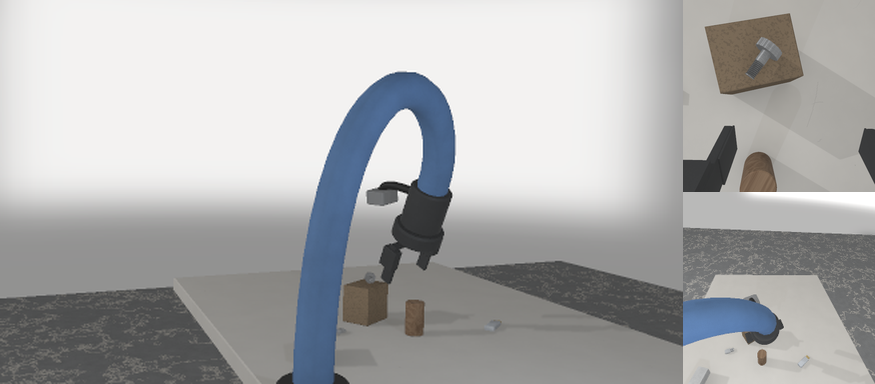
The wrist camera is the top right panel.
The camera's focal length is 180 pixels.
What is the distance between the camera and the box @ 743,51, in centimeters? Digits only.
14.0
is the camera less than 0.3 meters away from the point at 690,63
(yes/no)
yes
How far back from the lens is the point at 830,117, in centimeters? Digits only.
21.5
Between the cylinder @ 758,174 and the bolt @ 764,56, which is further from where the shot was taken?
cylinder
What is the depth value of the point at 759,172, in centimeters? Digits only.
15.1
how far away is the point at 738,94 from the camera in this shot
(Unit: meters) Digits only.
0.202
